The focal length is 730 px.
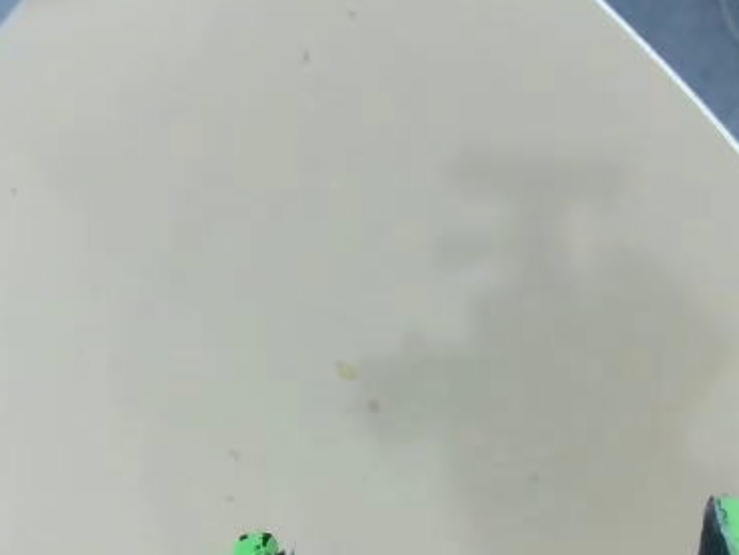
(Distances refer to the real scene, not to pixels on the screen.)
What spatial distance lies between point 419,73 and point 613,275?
0.457 feet

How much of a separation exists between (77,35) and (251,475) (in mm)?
280

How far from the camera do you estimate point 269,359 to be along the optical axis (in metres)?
0.369

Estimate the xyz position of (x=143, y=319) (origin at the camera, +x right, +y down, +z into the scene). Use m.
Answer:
(-0.123, 0.021, 0.383)

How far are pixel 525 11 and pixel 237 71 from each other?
0.155 meters

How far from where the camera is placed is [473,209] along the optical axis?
0.354m

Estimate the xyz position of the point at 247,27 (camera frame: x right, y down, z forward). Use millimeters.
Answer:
(-66, -139, 383)

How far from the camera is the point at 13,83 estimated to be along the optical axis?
0.413 metres

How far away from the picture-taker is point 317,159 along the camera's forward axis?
37.1 cm

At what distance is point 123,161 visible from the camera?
0.392 m

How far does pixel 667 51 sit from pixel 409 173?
3.112 ft

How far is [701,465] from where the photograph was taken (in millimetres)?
326

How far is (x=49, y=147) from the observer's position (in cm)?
40.3

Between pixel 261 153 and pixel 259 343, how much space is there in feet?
0.325

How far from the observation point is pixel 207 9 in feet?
1.277

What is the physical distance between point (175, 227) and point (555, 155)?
0.657 feet

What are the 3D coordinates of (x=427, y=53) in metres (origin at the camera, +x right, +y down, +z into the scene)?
(0.030, -0.116, 0.363)

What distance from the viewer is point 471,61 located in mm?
359
